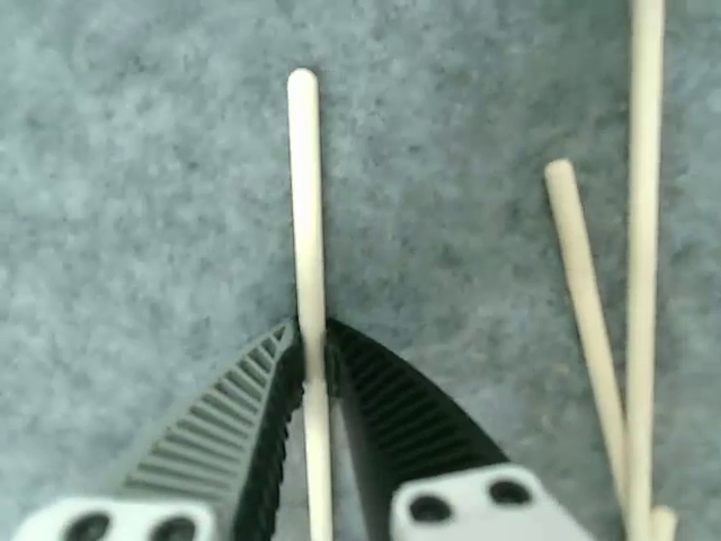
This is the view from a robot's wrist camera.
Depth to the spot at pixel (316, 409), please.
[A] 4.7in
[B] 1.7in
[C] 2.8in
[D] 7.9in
A

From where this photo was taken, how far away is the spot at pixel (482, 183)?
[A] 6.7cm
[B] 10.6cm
B

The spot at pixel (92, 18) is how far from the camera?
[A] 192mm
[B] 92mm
B

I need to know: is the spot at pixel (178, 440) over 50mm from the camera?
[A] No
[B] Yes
B

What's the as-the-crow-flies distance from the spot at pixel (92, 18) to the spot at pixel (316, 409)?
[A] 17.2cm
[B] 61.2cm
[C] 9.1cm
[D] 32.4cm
C

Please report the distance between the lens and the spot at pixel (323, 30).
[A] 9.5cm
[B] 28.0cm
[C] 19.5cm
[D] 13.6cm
A

